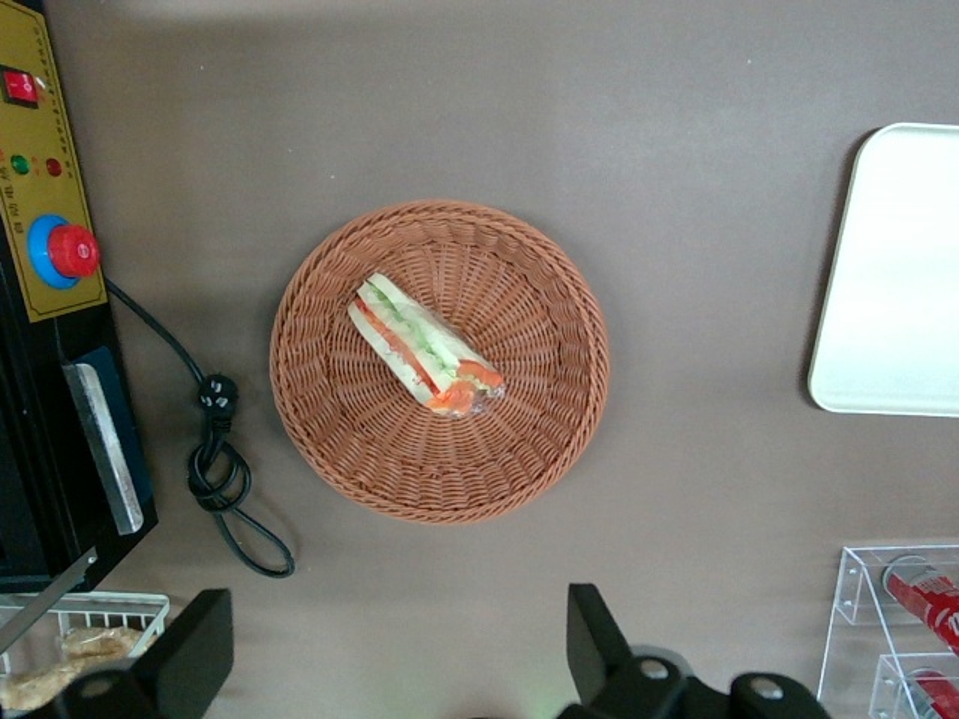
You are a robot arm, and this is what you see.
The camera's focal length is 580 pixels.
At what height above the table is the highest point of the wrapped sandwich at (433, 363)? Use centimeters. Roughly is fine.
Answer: 10
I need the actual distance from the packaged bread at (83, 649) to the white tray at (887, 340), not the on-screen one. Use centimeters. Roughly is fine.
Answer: 86
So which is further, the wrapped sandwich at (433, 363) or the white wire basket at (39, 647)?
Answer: white wire basket
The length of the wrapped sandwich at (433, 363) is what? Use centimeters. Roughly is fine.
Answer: 14
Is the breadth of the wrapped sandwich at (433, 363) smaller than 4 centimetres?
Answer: No.
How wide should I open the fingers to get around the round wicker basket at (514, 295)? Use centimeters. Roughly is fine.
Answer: 29
